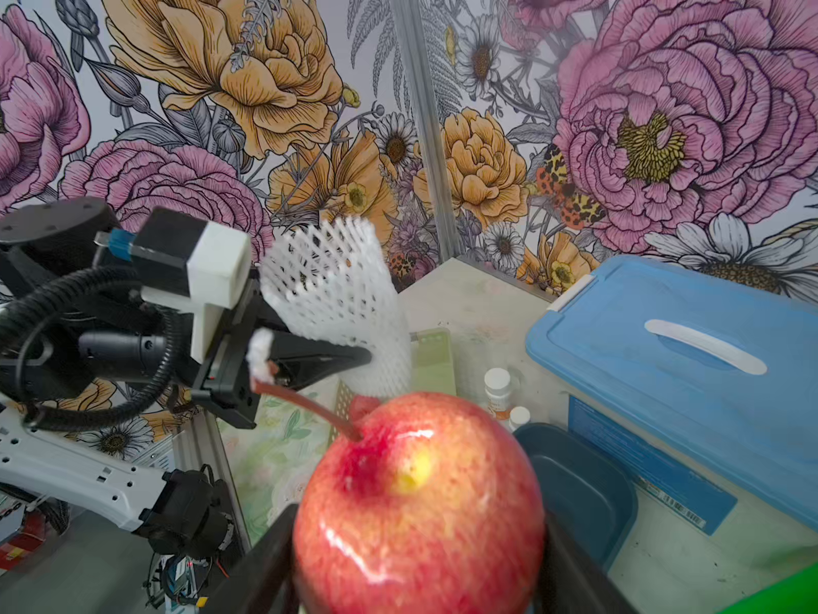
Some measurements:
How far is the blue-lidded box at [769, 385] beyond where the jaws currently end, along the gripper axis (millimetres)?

Roughly 220 millimetres ahead of the tips.

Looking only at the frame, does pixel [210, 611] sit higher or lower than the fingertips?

In the frame, pixel [210, 611] appears lower than the fingertips.

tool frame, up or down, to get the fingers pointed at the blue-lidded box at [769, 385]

Move down.

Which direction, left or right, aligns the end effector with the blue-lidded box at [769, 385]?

Right!

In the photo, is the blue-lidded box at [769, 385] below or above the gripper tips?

In the photo, the blue-lidded box at [769, 385] is above the gripper tips.

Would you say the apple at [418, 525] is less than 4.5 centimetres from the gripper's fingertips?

Yes

